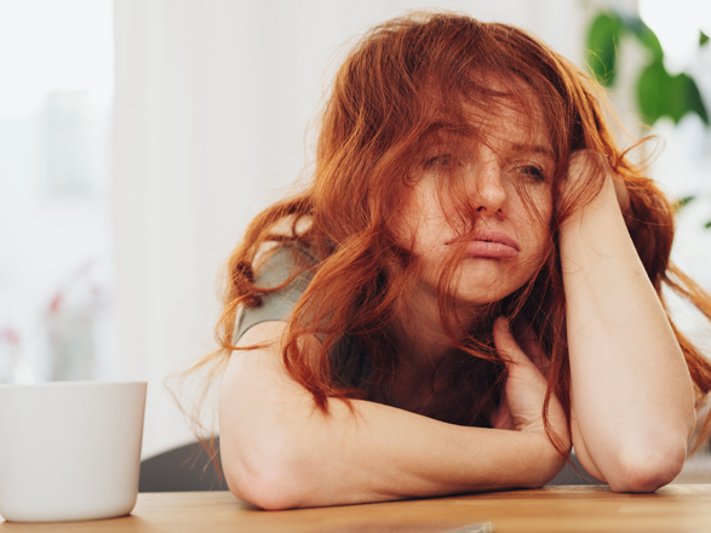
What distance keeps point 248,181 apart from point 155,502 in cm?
142

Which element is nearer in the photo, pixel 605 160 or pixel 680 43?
pixel 605 160

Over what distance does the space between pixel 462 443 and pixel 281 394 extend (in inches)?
6.1

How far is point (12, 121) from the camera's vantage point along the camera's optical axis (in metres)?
2.33

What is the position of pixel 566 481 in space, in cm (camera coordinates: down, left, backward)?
(26, -26, -92)

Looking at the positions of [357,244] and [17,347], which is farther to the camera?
[17,347]

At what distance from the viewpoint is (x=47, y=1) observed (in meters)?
2.36

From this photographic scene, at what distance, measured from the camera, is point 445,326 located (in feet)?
2.60

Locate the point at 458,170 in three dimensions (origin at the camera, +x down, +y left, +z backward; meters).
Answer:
(-0.10, -0.10, -0.76)

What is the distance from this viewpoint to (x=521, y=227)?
770mm

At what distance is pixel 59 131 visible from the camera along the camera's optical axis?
2336mm

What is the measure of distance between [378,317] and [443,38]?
318 millimetres

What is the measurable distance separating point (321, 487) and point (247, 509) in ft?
0.19

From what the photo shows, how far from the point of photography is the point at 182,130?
2.03 metres

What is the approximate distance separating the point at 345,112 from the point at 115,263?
1351 millimetres

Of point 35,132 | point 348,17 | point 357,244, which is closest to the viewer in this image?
point 357,244

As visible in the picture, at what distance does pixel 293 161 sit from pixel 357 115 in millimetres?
1066

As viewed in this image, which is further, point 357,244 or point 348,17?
point 348,17

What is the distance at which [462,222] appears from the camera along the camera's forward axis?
743mm

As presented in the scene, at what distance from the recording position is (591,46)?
1.78m

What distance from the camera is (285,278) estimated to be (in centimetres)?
80

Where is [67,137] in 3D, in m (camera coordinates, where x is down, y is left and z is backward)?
(-0.40, 0.89, -2.33)

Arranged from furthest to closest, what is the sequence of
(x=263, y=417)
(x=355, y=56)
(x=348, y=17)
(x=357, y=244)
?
(x=348, y=17), (x=355, y=56), (x=357, y=244), (x=263, y=417)
